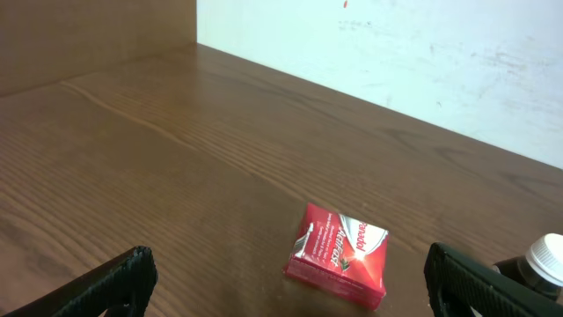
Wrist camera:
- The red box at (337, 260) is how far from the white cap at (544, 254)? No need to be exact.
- Around 14 cm.
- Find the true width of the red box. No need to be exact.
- Around 8 cm.
